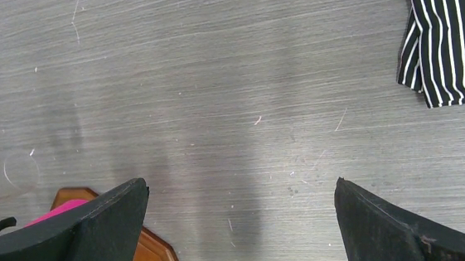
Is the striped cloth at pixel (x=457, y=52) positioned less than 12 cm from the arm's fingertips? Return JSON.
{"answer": false}
